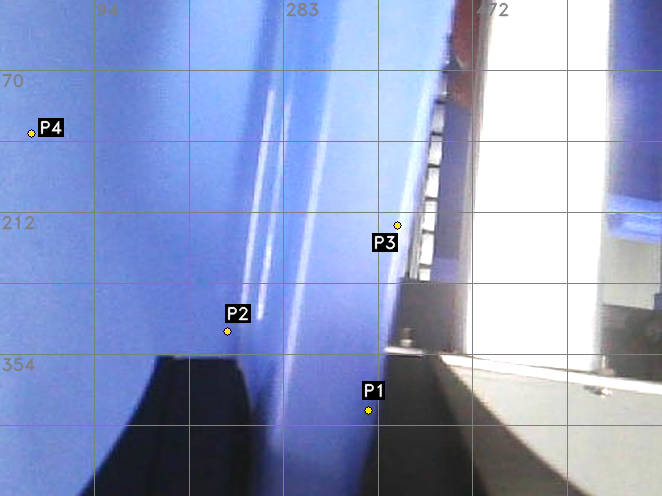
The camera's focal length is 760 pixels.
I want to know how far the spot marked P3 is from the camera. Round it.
0.09 m
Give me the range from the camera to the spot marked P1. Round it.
0.09 m
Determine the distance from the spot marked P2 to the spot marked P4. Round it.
0.06 m
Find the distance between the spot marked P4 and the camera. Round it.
0.17 m
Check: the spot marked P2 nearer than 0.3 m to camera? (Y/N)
Y
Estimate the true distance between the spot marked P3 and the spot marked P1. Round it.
0.02 m
